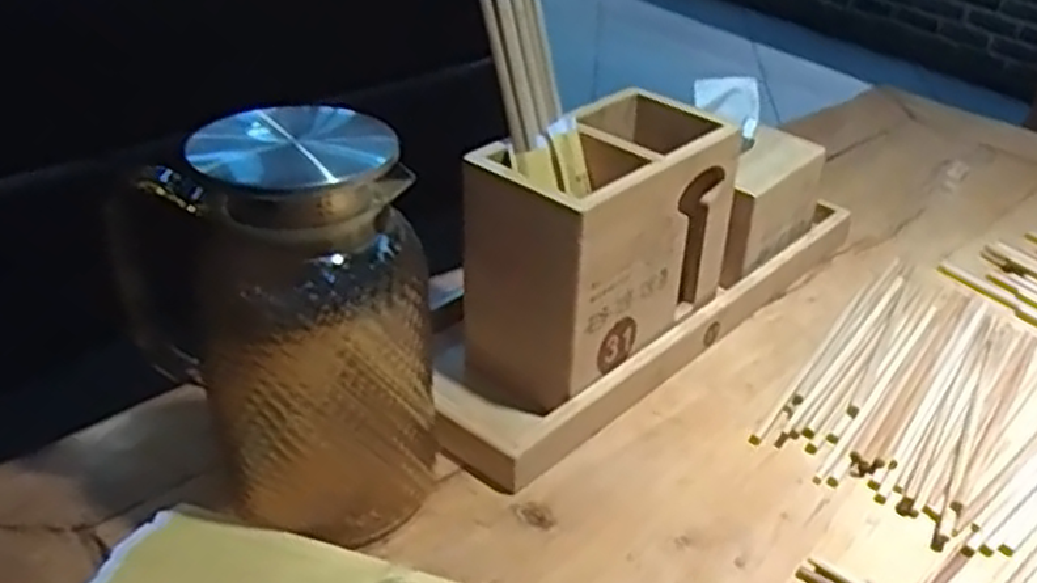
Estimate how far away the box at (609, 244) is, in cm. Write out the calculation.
Opposite edges: (586, 104), (584, 390)
Real span ≈ 18.3 cm
Span in pixels = √((586 - 584)² + (390 - 104)²) = 286 px
Focal length ≈ 940 px
Depth = focal length × real span / span in pixels = 940 × 18.3 / 286 = 60.1 cm
